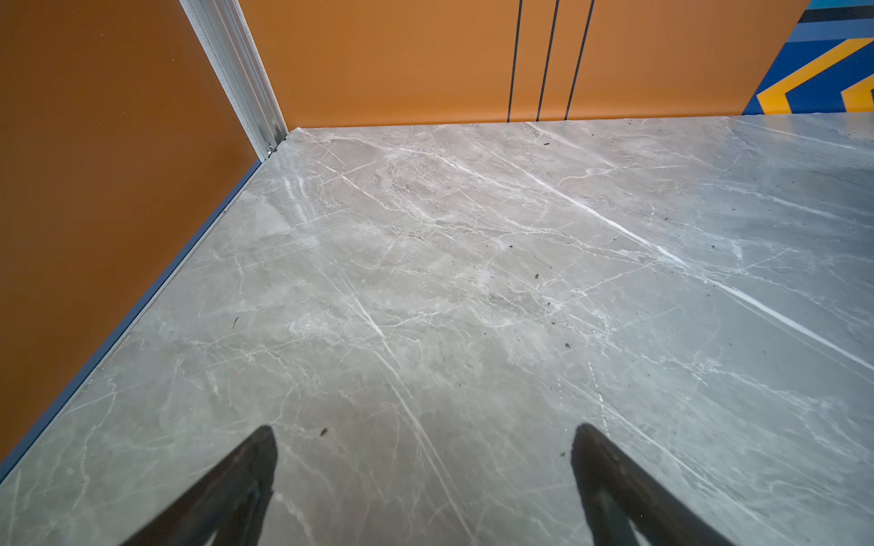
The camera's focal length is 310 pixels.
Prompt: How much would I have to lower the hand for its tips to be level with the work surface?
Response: I'd estimate 7.0 centimeters.

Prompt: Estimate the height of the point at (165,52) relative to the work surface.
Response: Its height is 10.4 centimeters.

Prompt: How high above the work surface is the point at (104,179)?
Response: Its height is 5.2 centimeters.

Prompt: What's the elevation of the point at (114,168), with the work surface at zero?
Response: It's 5.4 centimeters up.

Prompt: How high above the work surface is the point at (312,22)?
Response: Its height is 10.2 centimeters.

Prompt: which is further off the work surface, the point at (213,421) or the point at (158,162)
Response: The point at (158,162) is higher.

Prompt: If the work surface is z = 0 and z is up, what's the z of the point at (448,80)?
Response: It's 3.5 centimeters up.

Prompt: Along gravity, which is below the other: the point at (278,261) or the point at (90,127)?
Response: The point at (278,261) is lower.

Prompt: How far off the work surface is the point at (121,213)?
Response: Its height is 2.6 centimeters.

